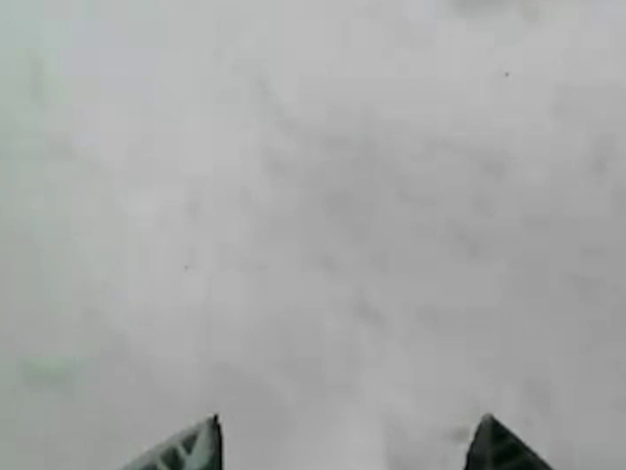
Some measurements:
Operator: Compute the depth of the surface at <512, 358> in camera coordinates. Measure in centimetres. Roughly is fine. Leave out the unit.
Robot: 17
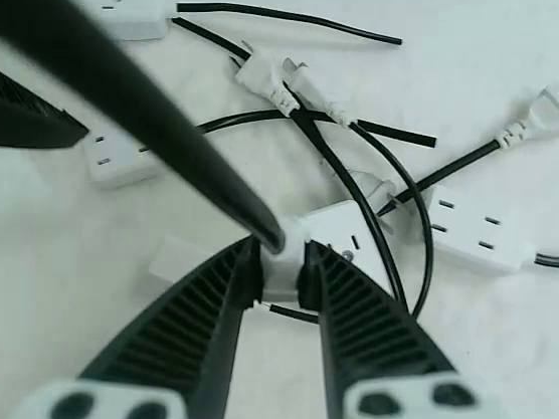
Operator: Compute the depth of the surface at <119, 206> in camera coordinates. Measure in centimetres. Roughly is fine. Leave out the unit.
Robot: 24
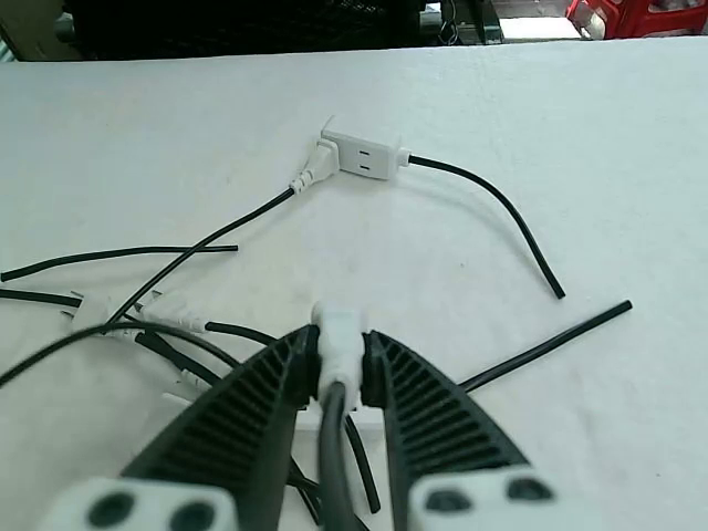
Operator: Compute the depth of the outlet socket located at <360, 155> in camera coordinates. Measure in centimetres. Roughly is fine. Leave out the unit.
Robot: 29
